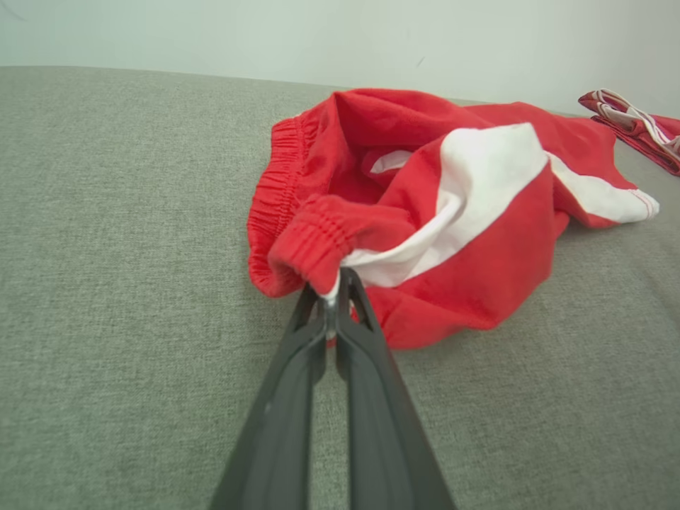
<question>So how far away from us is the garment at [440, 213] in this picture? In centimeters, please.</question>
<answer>Estimated at 11.9 cm.</answer>
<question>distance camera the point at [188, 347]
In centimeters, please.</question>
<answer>Around 14.2 cm.</answer>
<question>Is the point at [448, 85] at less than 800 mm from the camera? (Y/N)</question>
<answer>Y</answer>
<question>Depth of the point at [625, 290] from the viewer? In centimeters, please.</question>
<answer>22.4 cm from the camera.</answer>
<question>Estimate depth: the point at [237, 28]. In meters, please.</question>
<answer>Roughly 0.450 m from the viewpoint.</answer>
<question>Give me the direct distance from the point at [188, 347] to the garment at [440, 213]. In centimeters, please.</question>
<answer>They're about 11.3 cm apart.</answer>
